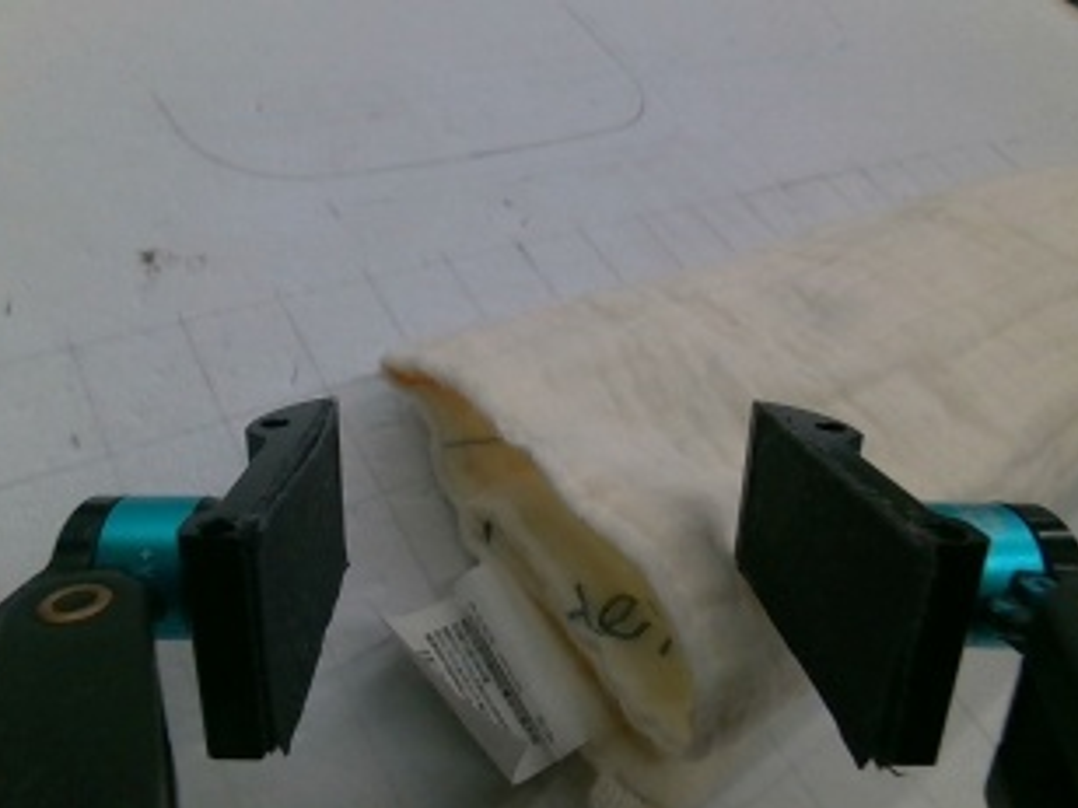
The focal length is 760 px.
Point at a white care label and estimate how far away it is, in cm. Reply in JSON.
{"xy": [491, 655], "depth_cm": 11.3}
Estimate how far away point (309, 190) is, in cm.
17.6
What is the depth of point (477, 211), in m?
0.186
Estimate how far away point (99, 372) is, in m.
0.136
